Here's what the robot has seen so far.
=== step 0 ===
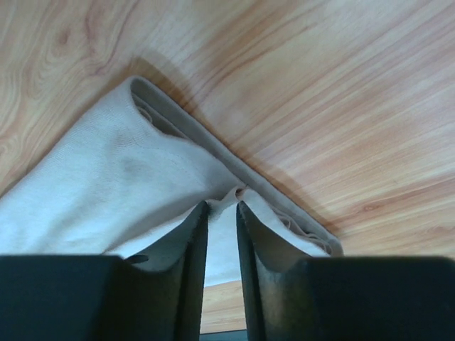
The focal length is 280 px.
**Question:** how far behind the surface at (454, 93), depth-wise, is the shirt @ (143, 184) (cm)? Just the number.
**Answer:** 5.8

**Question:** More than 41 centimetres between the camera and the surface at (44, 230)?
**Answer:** No

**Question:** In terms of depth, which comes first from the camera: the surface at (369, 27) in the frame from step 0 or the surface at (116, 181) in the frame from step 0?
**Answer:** surface at (369, 27) in the frame from step 0

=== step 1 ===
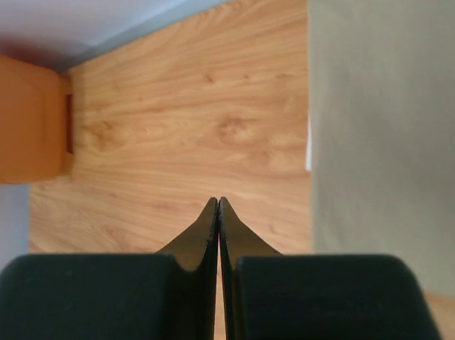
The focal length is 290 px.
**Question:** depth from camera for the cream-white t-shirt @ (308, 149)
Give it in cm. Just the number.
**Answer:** 26.6

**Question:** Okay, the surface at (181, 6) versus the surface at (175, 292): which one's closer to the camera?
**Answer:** surface at (175, 292)

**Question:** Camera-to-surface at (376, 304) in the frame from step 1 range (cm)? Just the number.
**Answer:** 3.1

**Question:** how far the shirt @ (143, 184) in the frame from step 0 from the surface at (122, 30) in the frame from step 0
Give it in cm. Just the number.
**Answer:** 8.9

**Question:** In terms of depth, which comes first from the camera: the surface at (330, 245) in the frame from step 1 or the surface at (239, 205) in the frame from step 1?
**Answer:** surface at (330, 245) in the frame from step 1

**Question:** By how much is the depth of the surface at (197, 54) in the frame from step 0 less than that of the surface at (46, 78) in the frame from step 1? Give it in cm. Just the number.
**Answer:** 47.8

